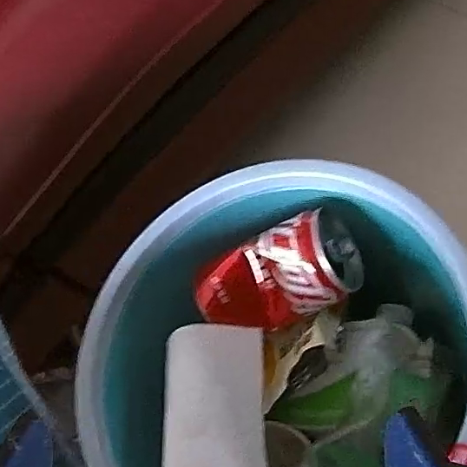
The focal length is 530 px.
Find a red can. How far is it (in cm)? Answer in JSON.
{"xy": [300, 267], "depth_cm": 29.3}
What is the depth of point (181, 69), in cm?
59.0
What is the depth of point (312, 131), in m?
0.858
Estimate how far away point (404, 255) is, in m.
0.293
